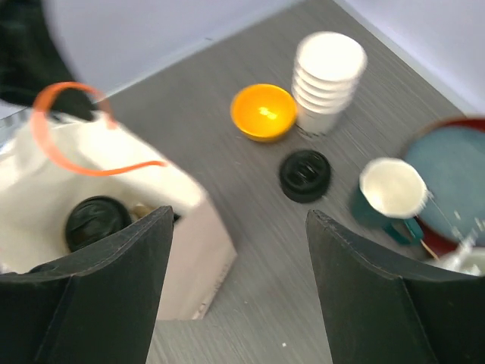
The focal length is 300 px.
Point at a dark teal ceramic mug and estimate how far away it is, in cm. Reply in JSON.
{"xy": [389, 196], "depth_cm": 42.6}
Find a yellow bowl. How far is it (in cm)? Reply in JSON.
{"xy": [263, 109], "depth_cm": 56.3}
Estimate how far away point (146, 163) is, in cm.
27.6
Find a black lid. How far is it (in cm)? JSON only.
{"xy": [305, 174], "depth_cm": 48.6}
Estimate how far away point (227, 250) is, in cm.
41.1
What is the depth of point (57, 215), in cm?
37.2
